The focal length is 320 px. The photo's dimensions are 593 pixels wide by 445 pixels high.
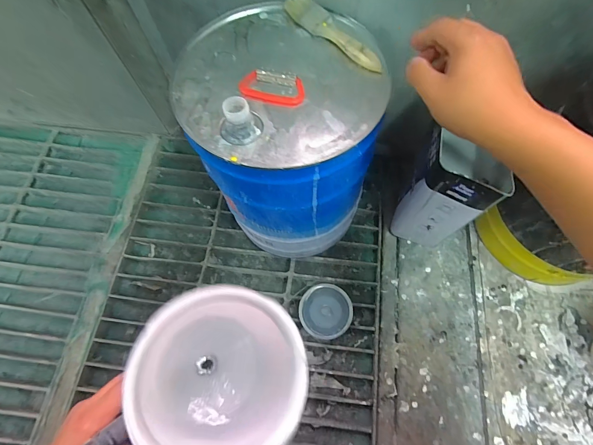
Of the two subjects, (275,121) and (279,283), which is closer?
(275,121)

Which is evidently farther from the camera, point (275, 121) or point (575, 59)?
point (575, 59)

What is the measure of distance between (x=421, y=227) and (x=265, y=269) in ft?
1.107

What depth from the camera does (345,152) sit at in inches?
13.73

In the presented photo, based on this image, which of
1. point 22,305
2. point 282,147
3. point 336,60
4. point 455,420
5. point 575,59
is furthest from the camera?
point 22,305

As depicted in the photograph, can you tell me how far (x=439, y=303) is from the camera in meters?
0.626

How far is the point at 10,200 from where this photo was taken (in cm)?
75.3

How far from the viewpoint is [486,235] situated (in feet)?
2.142

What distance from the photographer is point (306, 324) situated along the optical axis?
2.000 ft

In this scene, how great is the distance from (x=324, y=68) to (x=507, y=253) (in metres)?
0.521

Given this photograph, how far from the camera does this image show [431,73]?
268 mm

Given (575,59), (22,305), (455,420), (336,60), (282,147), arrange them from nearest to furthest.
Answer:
(282,147)
(336,60)
(575,59)
(455,420)
(22,305)

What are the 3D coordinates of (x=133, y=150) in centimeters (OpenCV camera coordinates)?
(-38.2, -17.1, 77.5)

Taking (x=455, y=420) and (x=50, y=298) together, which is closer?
(x=455, y=420)

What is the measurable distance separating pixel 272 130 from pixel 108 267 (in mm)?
517

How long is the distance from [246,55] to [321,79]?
0.335ft

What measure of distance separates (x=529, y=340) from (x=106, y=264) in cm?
85.8

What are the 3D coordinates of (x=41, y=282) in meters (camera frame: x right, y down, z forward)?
(-0.537, 0.126, 0.705)

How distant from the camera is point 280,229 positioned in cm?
51.5

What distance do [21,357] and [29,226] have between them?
279 millimetres

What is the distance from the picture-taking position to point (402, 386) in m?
0.577

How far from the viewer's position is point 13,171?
31.61 inches

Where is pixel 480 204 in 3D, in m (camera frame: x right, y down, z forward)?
(0.269, -0.026, 0.448)
